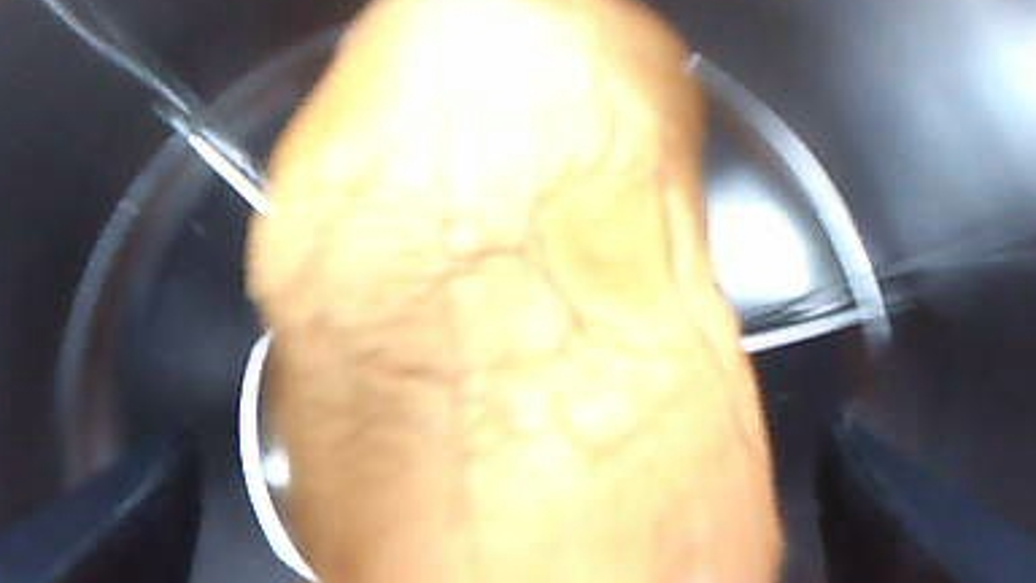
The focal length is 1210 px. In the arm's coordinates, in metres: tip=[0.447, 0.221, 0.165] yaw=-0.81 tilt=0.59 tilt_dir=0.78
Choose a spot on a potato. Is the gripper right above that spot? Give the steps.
Potato: at (527, 511)
Where the gripper would land: (516, 463)
Gap right in the picture ≈ 0.001 m
Gap up in the picture ≈ -0.004 m
Picture right, in the arm's axes = (cos(yaw), sin(yaw)) = (cos(-0.81), sin(-0.81)) = (0.689, -0.724)
Picture up, in the arm's axes = (-sin(yaw), cos(yaw)) = (0.724, 0.689)
Move = gap right × picture right + gap up × picture up = 0.001 × (0.689, -0.724) + (-0.004) × (0.724, 0.689) = (-0.002, -0.003) m
Goal = tip + move = (0.447, 0.221) + (-0.002, -0.003) = (0.445, 0.218) m
Length of the move = √((-0.002)² + (-0.003)²) = 0.004 m
Lined up (within 0.02 m)? 0.004 < 0.02, so yes
